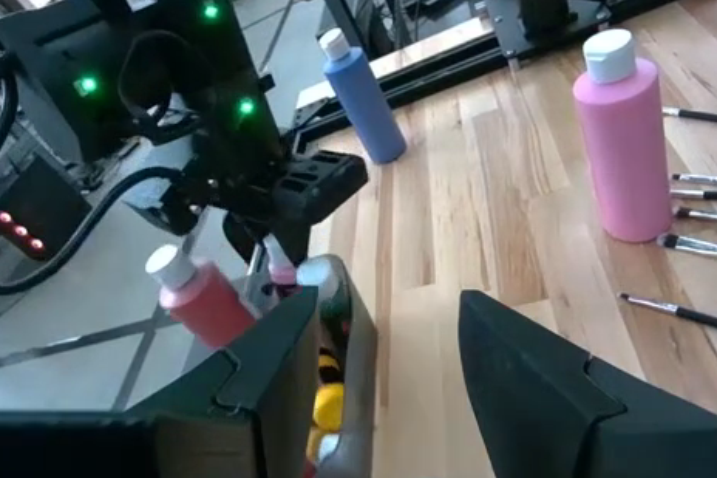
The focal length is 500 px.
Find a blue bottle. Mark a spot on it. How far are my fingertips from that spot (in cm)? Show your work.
Where the fingertips would meet: at (392, 321), depth ≈ 11.0 cm
Blue bottle: at (348, 73), depth ≈ 55.1 cm
Ahead = object depth − fingertip depth = 55.1 − 11.0 = 44.1 cm
Right of the fingertips ≈ -0.8 cm
Down from the fingertips ≈ -19.5 cm
Total distance = √(ahead² + right² + down²) = √(44.1² + (-0.8)² + (-19.5)²) = 48.2 cm
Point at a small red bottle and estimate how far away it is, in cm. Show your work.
Pixel: (200, 299)
Edge pixels: (170, 314), (221, 274)
Span in pixels = √((221 − 170)² + (314 − 274)²) = 65 px
True span ≈ 4.4 cm
Distance from the camera = focal length × true span ÷ span in pixels = 500 × 4.4 ÷ 65 = 33.8 cm
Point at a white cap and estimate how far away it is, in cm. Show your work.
Pixel: (609, 48)
Edge pixels: (607, 30), (611, 82)
Span in pixels = √((611 − 607)² + (82 − 30)²) = 52 px
True span ≈ 3.2 cm
Distance from the camera = focal length × true span ÷ span in pixels = 500 × 3.2 ÷ 52 = 30.8 cm
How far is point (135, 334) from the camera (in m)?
2.169
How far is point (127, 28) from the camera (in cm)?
26.0
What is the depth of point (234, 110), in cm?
30.3
